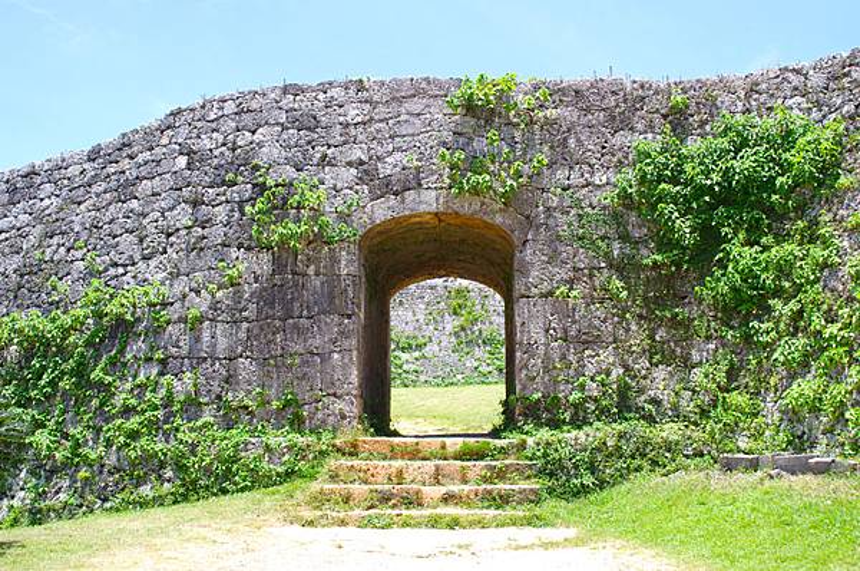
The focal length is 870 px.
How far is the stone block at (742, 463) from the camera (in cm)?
863.7
